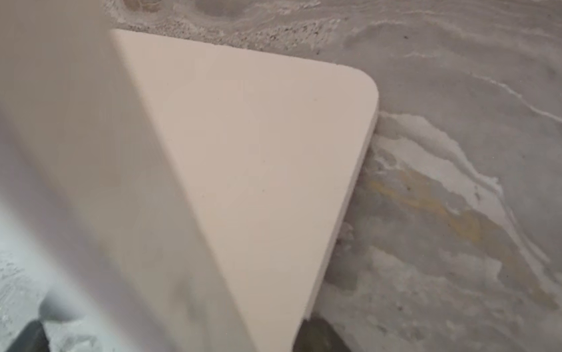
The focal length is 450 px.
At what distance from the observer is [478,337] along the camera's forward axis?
147 millimetres

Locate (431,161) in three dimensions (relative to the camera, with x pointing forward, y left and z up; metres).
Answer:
(0.169, -0.049, 0.007)

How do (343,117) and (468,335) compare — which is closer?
(468,335)

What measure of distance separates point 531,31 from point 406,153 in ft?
0.21

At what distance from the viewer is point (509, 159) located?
0.540 ft

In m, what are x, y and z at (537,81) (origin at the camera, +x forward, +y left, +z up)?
(0.173, -0.084, 0.032)

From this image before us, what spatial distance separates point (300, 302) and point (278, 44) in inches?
4.15

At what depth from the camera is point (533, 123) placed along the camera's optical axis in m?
0.17

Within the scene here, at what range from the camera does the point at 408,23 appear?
7.58 inches

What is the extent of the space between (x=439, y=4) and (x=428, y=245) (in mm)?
94

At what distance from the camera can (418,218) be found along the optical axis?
0.16 m

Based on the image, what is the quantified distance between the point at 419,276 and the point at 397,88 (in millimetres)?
65

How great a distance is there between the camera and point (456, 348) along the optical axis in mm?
147

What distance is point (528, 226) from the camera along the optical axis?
15.6 centimetres

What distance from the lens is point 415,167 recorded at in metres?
0.17

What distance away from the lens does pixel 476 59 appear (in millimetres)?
180

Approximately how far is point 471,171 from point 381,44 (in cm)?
5.8

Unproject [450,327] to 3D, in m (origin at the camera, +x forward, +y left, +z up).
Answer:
(0.149, -0.045, -0.038)

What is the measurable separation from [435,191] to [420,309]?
0.04 meters
